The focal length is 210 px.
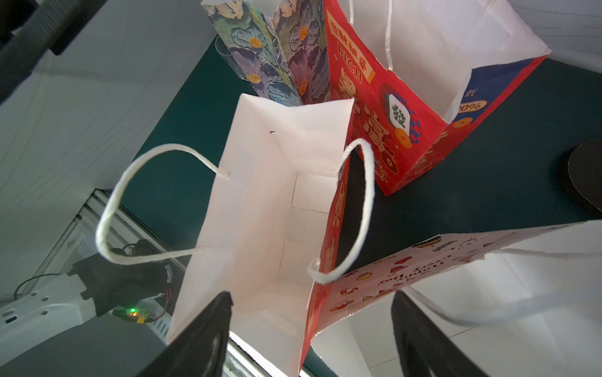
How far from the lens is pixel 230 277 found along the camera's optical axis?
9.74 inches

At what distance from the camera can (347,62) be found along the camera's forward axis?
0.886 feet

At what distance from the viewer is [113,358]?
17.23 inches

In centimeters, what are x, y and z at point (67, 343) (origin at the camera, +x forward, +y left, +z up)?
(46.2, 52.7, -32.5)

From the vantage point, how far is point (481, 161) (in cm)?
40.9

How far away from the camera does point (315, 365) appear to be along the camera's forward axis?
1.230 ft

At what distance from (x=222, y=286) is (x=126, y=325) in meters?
0.407

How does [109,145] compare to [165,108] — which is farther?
[165,108]

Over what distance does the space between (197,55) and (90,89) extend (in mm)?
269

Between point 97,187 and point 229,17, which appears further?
point 97,187

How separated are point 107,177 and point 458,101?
768 mm

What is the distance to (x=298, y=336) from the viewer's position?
204mm

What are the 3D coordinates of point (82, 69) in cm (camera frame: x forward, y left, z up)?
(43.8, 47.1, 21.9)

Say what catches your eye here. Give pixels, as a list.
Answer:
- white bag (488,261)

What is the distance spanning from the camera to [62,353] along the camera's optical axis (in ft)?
1.505

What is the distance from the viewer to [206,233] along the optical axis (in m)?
0.202

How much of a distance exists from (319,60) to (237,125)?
0.212m

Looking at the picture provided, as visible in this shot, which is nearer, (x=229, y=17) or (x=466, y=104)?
(x=466, y=104)
